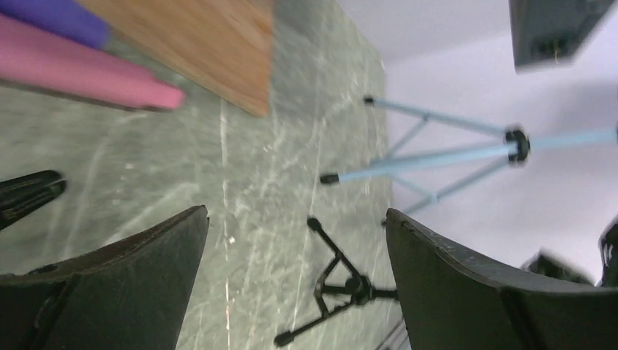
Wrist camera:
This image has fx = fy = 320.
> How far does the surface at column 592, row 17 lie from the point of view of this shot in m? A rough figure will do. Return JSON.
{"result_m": 0.20}
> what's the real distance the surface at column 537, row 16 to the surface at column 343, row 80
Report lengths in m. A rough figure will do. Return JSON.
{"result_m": 0.45}
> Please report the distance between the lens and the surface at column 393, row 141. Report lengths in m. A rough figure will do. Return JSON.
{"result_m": 0.91}
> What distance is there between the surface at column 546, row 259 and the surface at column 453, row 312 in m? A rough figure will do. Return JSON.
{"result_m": 0.50}
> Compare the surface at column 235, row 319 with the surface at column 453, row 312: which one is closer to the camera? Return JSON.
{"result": "surface at column 453, row 312"}
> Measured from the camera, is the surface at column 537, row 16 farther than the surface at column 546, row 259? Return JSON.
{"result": false}
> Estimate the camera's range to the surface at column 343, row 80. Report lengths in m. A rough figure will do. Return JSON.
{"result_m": 0.63}
